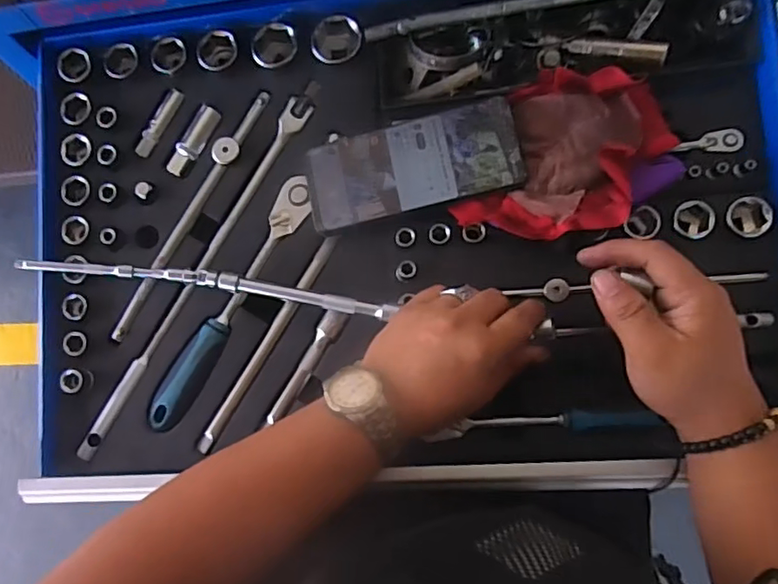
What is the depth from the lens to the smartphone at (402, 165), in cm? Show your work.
Opposite edges: (307, 191), (518, 139)
Physical span across the view ≈ 17.1 cm
Span in pixels = √((518 - 307)² + (191 - 139)²) = 217 px
Focal length ≈ 570 px
Depth = focal length · physical span / span in pixels = 570 · 17.1 / 217 = 44.9 cm
